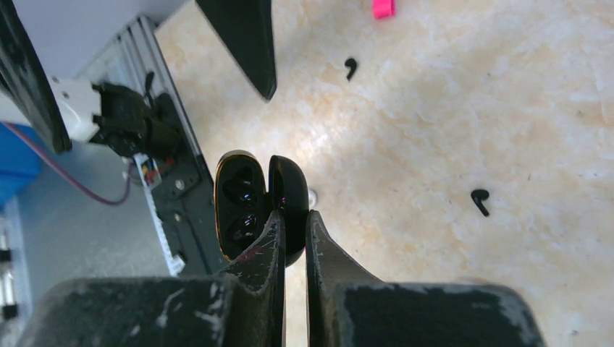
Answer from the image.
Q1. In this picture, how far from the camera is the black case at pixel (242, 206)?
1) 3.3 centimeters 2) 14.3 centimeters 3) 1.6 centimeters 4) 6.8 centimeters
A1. 2

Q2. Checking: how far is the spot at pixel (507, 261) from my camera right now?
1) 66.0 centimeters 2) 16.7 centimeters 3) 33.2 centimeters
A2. 3

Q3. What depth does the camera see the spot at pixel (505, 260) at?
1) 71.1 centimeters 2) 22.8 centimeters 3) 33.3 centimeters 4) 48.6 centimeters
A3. 3

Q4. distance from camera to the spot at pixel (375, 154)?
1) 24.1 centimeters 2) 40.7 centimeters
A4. 2

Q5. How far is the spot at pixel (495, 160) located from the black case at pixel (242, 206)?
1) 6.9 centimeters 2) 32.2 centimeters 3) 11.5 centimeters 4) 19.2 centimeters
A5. 2

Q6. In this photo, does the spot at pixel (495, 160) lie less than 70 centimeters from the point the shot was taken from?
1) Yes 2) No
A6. 1

